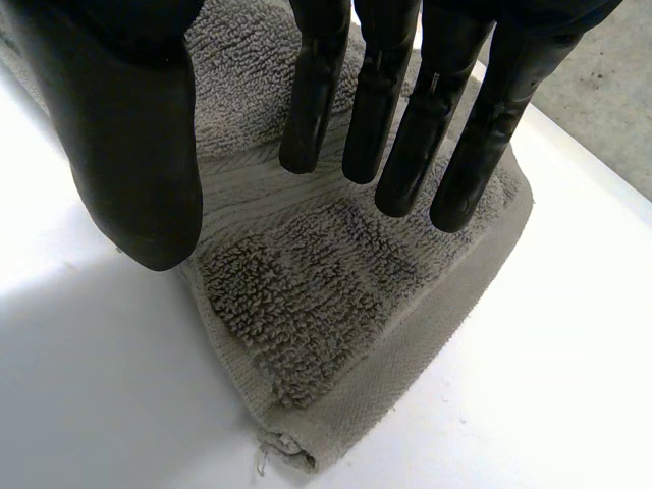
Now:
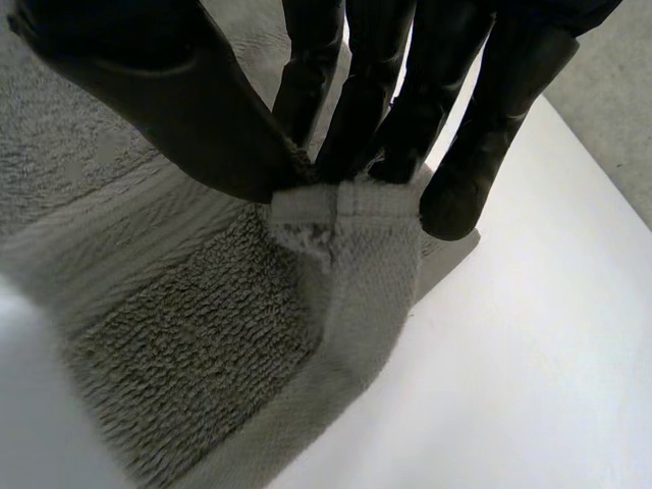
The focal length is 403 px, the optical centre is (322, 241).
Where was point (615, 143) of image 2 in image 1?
out of view
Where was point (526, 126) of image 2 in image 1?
[588, 172]
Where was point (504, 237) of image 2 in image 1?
[643, 280]
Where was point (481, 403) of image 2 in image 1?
out of view
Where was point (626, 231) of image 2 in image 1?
out of view
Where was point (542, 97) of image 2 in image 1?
[580, 145]
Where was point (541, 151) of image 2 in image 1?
[611, 193]
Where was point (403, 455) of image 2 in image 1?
out of view
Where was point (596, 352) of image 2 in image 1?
out of view
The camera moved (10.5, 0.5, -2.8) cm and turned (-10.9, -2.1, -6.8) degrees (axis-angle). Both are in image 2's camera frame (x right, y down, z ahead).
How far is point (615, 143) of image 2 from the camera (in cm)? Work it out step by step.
In image 1: out of view, so can't triangulate
Depth ≈ 53.4 cm
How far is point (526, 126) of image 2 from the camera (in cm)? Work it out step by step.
In image 1: (588, 172)
Lens distortion: small
With the camera's turn undone = (588, 172) rotated by (10.9, 2.1, 6.8) degrees = (634, 123)
Parallax in x = 634 - 526 = 108 px
Pixels from centre = 634 - 322 = 312 px
Depth = (focal length * move right - pixels from centre * move ahead) / parallax = (403 * 10.5 - 312 * (-2.8)) / 108 = (4231.5 - (-873.6)) / 108 = 5105.1 / 108 = 47.3 cm
